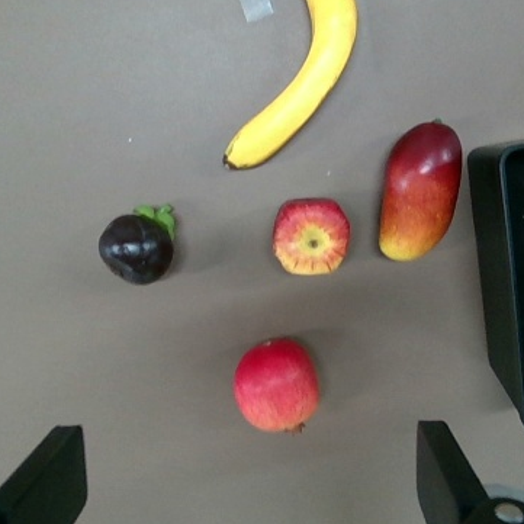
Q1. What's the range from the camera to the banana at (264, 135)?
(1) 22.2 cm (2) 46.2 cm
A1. (2) 46.2 cm

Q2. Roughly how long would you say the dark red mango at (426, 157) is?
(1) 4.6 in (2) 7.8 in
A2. (1) 4.6 in

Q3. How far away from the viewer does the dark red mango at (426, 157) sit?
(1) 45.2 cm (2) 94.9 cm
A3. (1) 45.2 cm

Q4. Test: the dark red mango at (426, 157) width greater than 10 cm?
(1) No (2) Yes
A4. (1) No

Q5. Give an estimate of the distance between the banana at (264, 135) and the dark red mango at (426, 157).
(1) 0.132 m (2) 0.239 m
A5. (1) 0.132 m

